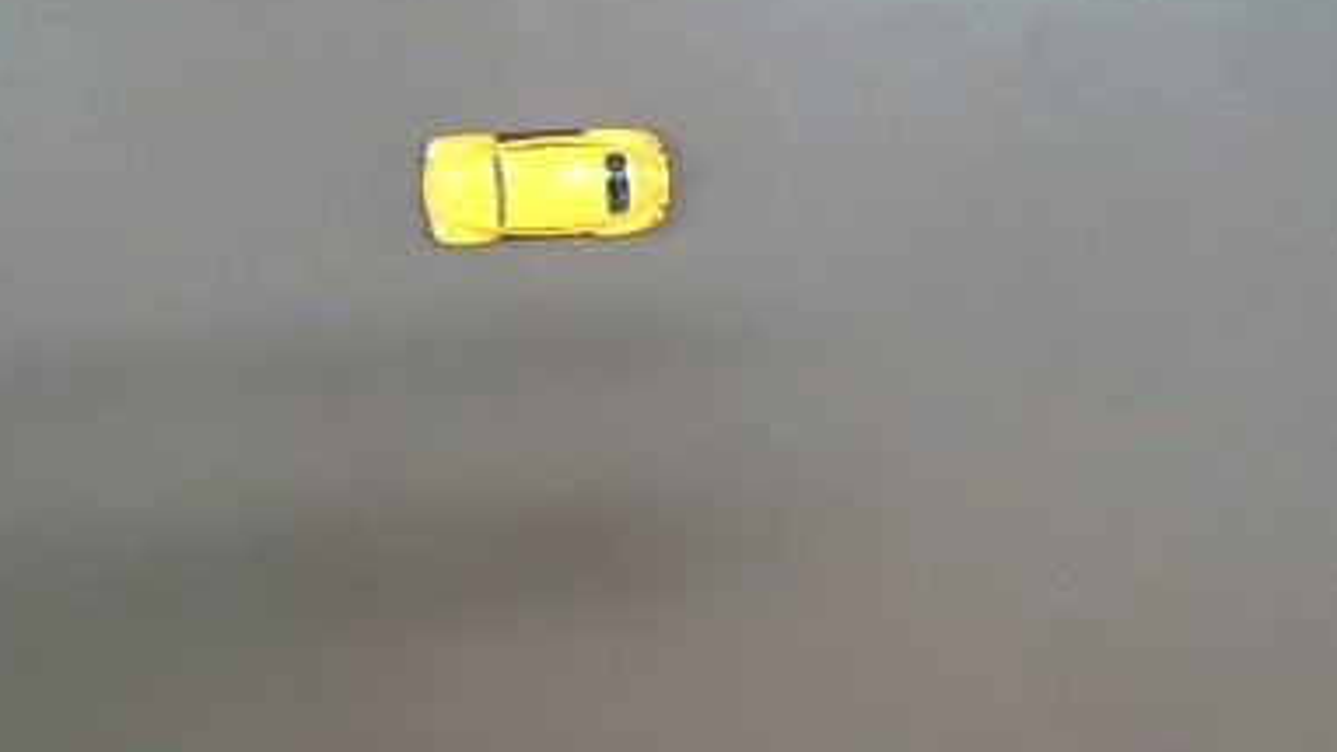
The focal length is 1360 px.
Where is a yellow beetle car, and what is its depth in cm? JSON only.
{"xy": [537, 183], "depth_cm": 56.1}
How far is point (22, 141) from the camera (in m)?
0.601
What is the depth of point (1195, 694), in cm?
63.5
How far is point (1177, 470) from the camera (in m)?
0.616
